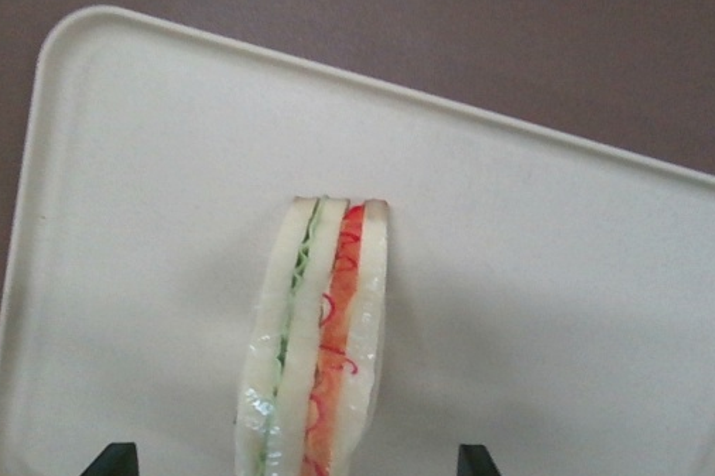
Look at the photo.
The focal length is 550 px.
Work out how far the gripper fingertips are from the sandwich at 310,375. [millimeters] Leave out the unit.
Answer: 50
